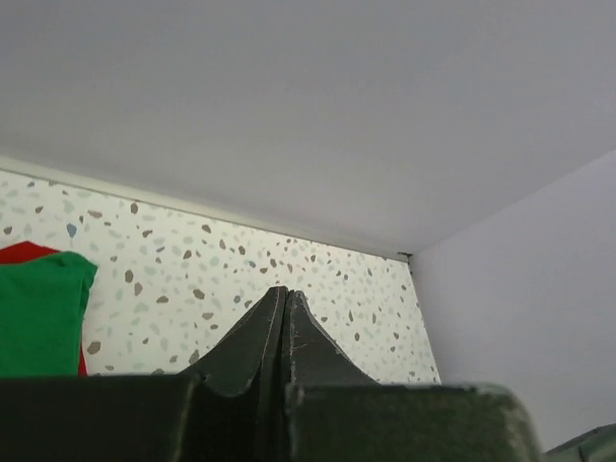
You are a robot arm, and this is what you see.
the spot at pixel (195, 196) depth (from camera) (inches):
28.2
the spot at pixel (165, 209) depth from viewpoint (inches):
26.8
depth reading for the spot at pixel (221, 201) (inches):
29.3
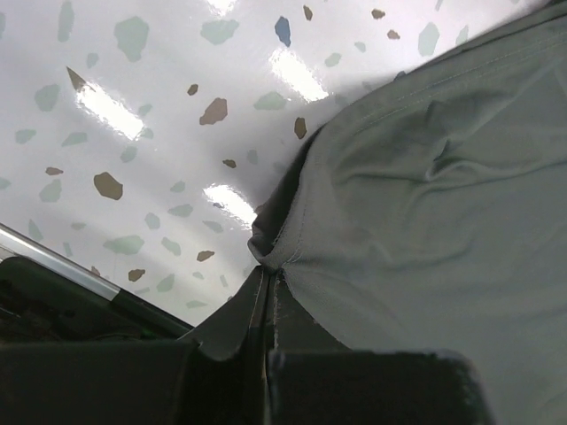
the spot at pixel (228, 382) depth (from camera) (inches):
1.8
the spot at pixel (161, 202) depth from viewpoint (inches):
8.8
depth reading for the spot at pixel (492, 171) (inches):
10.7
